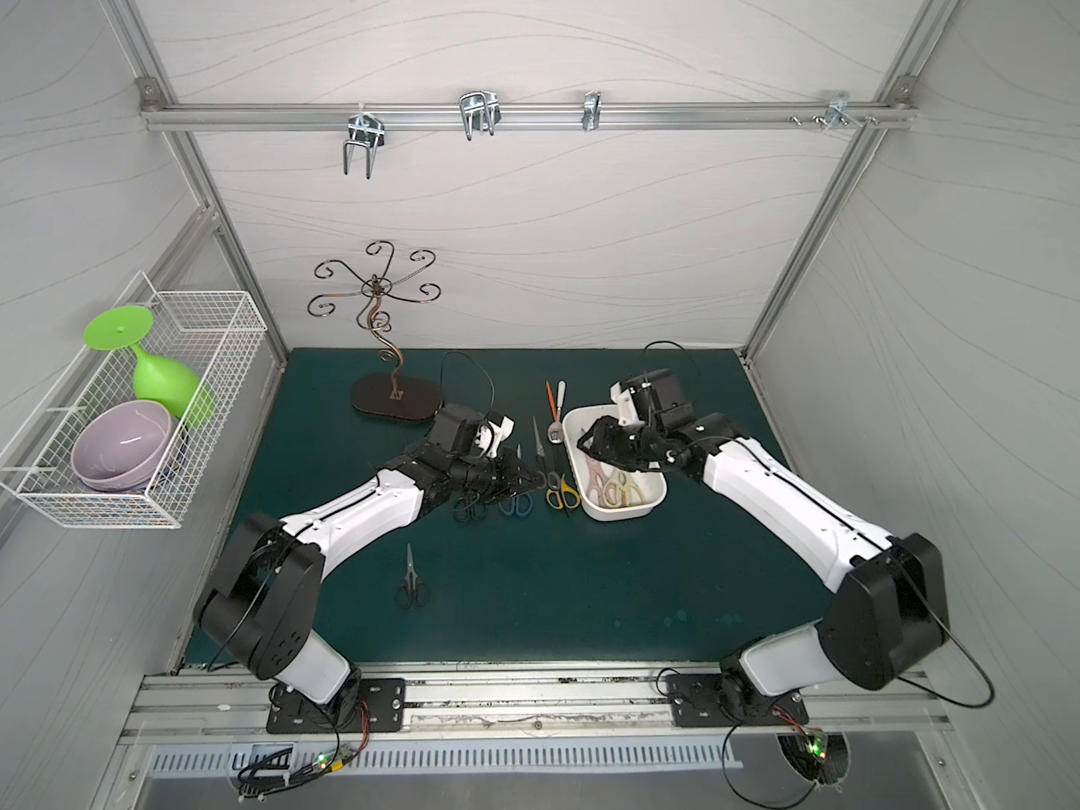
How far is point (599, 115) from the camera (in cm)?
78.4
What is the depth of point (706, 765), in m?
0.715
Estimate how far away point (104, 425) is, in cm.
61.6
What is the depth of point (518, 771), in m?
0.706
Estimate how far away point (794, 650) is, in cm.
55.6
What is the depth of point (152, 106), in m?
0.778
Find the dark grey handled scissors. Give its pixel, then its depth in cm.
(414, 590), 86.5 cm
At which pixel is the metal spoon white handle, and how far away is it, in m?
(555, 433), 1.084 m
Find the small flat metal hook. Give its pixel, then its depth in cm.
(591, 111), 80.0 cm
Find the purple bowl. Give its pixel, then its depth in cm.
(119, 447), 63.1 cm
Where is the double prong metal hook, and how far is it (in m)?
(365, 129), 0.798 m
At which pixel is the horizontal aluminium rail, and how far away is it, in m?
(155, 115), 0.784 m
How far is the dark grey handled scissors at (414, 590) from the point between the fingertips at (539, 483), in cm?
29.2
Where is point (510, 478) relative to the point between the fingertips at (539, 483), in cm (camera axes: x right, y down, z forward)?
-5.1, -2.3, -9.1
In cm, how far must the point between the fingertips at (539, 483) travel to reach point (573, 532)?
17.8
